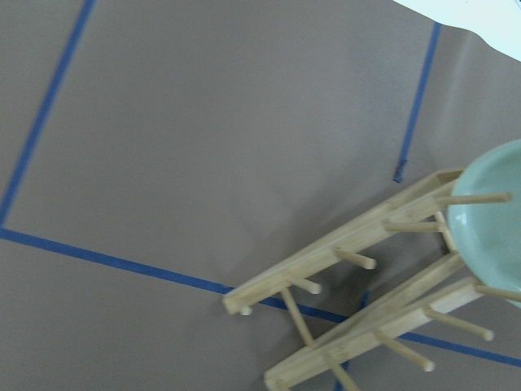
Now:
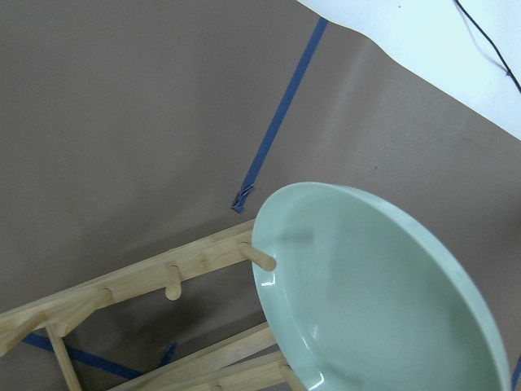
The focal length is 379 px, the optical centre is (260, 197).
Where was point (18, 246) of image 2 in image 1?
[248, 228]
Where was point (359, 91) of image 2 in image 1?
[472, 75]
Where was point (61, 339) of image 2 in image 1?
[292, 296]
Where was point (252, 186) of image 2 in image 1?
[406, 161]
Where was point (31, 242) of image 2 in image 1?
[257, 224]
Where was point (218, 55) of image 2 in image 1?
[367, 61]
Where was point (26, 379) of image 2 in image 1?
[268, 331]
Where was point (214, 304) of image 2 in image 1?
[392, 257]
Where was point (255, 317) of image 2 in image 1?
[423, 261]
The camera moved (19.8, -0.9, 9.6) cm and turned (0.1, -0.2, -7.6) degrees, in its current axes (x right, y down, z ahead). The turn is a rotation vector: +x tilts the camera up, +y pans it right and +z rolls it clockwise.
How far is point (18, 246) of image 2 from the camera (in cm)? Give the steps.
Same point in image 1: (248, 228)
Lens distortion: small
Without the rotation = (248, 228) rotated by (-0.1, 0.2, 7.6) degrees = (245, 227)
Disparity in x = 245 - 18 = 227 px
Pixels from centre = 245 - 260 = -15 px
Depth = (focal length * move right - pixels from centre * move ahead) / disparity = (379 * 19.8 - (-15) * 9.6) / 227 = (7504.2 - (-144)) / 227 = 7648.2 / 227 = 33.7 cm
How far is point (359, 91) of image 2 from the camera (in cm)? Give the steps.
Same point in image 1: (472, 75)
Lens distortion: small
Without the rotation = (472, 75) rotated by (-0.1, 0.2, 7.6) degrees = (488, 105)
Disparity in x = 488 - 359 = 129 px
Pixels from centre = 488 - 260 = 228 px
Depth = (focal length * move right - pixels from centre * move ahead) / disparity = (379 * 19.8 - 228 * 9.6) / 129 = (7504.2 - 2188.8) / 129 = 5315.4 / 129 = 41.2 cm
